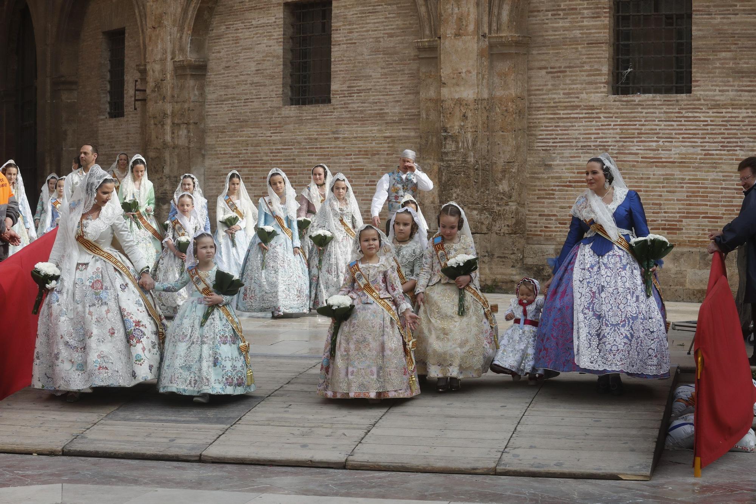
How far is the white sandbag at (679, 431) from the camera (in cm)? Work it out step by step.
Edge pixels: (683, 414), (683, 448)
Real size ~ 21.7 cm
Apparent size = 448 - 414 = 34 px
Focal length ~ 980 px
Distance from the camera = focal length * real size / apparent size = 980 * 21.7 / 34 = 625.5 cm
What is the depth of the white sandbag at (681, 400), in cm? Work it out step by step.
Edge pixels: (694, 384), (671, 420)
Real size ~ 29.7 cm
Apparent size = sqrt((694 - 671)**2 + (420 - 384)**2) = 43 px
Distance from the camera = focal length * real size / apparent size = 980 * 29.7 / 43 = 676.9 cm
